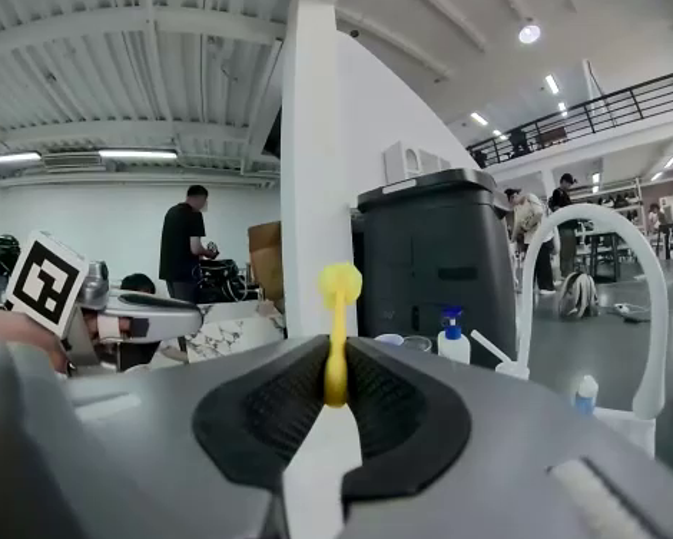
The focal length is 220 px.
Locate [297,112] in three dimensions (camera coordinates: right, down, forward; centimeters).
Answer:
(-16.2, -61.7, 70.8)

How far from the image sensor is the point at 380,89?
6.542 ft

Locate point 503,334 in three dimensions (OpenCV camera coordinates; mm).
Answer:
(528, 229, 594)

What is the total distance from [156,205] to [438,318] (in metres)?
4.18

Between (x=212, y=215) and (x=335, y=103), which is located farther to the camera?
(x=212, y=215)

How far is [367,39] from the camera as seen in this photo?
9.586 ft

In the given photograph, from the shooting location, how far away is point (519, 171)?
365.0cm

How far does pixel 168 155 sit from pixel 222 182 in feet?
3.42

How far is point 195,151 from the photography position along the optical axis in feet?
8.84

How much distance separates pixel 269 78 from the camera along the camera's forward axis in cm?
135.5

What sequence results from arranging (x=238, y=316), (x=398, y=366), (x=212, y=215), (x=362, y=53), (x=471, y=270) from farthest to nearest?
(x=212, y=215) → (x=362, y=53) → (x=238, y=316) → (x=471, y=270) → (x=398, y=366)

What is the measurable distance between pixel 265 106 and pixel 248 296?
1874 mm

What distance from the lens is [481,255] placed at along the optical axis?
585 mm

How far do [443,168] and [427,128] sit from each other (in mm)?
746

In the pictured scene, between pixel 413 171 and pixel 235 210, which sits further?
pixel 235 210

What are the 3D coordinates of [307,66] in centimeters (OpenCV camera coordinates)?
(-13.9, -90.0, 70.3)

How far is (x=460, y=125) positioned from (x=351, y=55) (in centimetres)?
473.7

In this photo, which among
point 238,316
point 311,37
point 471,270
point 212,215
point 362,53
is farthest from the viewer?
point 212,215

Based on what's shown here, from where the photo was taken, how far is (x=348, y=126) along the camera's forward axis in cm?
177.2

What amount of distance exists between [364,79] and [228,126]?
6.099 feet

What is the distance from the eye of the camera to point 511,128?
3.78 m

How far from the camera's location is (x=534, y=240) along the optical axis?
0.23 meters

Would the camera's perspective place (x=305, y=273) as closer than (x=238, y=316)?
Yes
